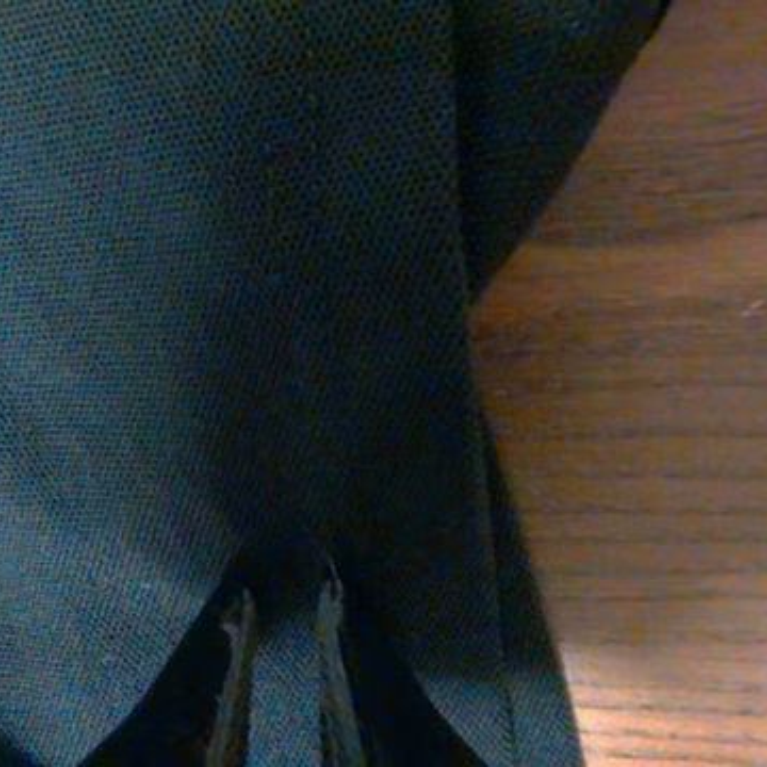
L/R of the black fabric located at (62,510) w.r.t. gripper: Left
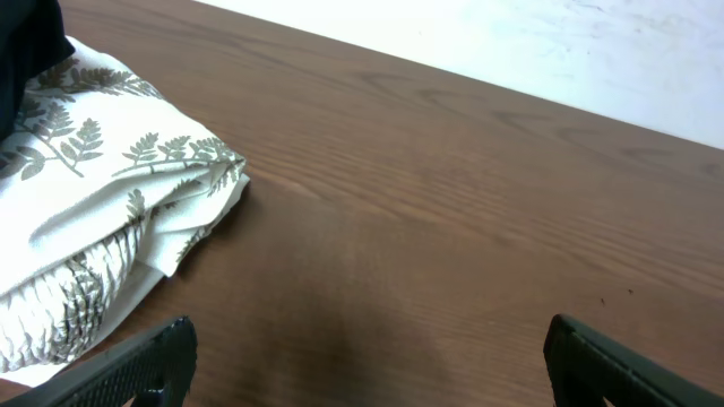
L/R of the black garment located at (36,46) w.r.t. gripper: Left
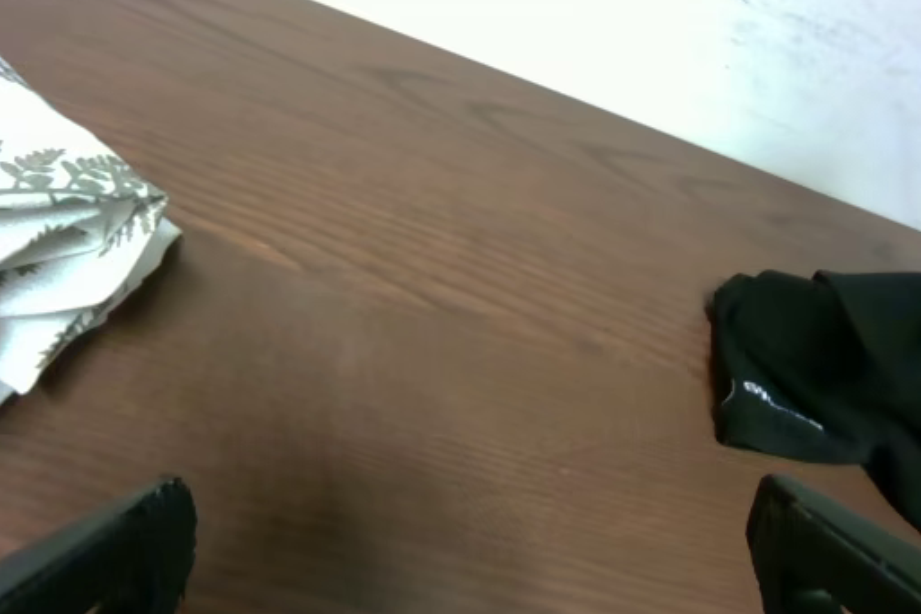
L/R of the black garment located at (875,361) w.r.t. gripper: Right
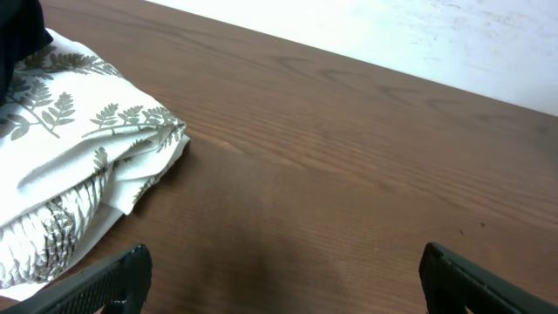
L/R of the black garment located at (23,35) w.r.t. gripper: Left
